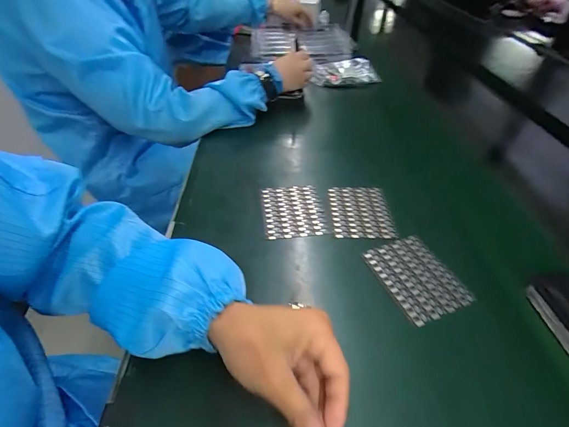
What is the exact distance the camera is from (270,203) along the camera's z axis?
435 mm

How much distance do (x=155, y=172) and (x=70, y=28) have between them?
12.74 inches

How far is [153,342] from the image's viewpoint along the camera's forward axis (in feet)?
0.75

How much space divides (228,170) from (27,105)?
1.561 feet

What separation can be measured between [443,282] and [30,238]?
390 millimetres

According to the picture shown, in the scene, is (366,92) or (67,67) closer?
(67,67)

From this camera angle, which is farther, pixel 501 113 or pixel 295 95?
pixel 501 113

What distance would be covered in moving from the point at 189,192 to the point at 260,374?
0.32 metres

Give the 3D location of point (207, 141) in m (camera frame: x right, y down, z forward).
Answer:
(-0.140, -0.130, 0.564)

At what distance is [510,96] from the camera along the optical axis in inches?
55.37

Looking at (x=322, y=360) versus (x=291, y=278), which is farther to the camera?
(x=291, y=278)

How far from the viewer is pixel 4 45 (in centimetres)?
56.8

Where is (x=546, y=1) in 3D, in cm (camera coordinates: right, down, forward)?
(136.8, -110.7, 162.2)

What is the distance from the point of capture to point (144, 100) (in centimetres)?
52.0

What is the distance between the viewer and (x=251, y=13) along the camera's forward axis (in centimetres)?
95.1

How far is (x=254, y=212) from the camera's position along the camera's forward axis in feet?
1.41

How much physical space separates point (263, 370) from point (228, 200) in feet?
0.93

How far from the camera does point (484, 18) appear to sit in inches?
64.93

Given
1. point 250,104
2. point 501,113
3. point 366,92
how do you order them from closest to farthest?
point 250,104
point 366,92
point 501,113

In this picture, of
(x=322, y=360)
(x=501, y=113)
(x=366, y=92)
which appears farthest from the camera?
(x=501, y=113)

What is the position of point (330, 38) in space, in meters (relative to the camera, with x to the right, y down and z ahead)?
(0.146, -0.549, 0.976)

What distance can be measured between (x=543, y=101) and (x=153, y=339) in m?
1.47

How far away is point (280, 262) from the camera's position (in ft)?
1.18
